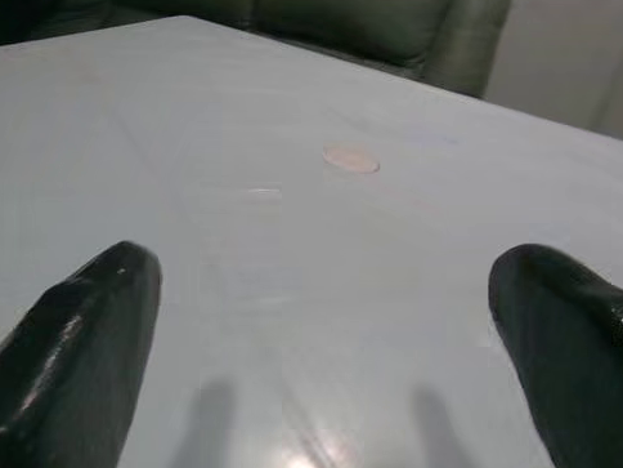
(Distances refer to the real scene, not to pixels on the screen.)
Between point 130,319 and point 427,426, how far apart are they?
0.158 metres

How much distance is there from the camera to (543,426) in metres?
0.086

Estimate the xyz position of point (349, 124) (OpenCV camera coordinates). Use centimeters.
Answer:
(3.7, -10.9, 52.6)

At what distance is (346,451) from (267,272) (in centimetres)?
10.9

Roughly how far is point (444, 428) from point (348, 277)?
100 millimetres

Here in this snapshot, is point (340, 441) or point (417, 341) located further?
point (417, 341)

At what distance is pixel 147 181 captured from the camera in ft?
1.091

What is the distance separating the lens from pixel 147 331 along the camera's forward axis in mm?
94

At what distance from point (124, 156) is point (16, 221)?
10.4 cm

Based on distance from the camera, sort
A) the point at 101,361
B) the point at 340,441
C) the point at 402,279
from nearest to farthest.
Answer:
the point at 101,361 → the point at 340,441 → the point at 402,279

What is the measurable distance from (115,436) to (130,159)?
307 millimetres

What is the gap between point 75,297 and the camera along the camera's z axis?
7.1cm

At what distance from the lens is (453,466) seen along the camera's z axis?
0.193m

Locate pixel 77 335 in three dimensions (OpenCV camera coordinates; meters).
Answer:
(-0.030, 0.013, 0.065)

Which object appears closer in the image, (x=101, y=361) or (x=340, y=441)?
(x=101, y=361)

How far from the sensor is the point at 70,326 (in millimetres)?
66

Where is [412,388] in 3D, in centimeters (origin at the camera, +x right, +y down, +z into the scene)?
(4.2, 6.5, 22.3)

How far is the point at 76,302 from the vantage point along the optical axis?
70 mm

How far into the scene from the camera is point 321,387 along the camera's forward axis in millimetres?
213

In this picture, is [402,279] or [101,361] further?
[402,279]

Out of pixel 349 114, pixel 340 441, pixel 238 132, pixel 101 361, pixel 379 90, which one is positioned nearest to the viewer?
pixel 101 361

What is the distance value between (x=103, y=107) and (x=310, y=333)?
0.968 feet

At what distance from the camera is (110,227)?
279mm
